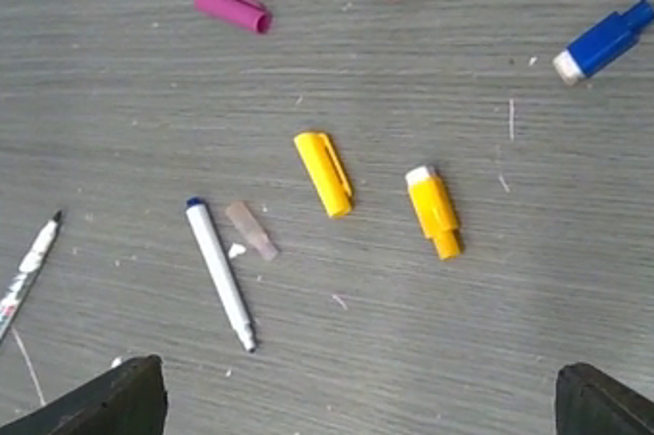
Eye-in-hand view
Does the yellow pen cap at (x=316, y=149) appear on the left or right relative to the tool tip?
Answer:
It's left for the yellow pen cap at (x=316, y=149).
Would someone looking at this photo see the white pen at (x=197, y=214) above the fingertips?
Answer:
Yes.
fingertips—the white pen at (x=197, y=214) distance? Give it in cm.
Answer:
Distance is 25.7 centimetres.
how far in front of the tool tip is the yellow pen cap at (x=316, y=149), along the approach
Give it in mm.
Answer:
Looks like 189 millimetres.
